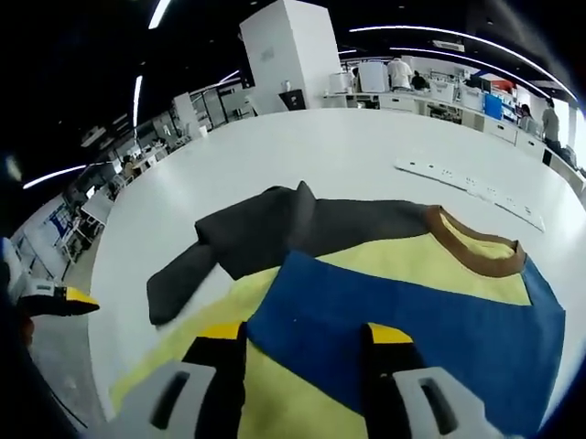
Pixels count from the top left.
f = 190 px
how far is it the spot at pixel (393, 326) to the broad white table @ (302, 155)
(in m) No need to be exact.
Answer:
About 0.35 metres.
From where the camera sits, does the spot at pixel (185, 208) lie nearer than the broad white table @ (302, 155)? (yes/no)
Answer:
Yes.
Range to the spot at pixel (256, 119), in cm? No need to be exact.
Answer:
About 104 centimetres.
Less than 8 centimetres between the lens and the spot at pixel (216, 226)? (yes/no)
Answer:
No.
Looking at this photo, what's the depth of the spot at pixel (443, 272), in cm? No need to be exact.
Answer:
About 13 centimetres.
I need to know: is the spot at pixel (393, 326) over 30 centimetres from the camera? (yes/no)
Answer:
No.
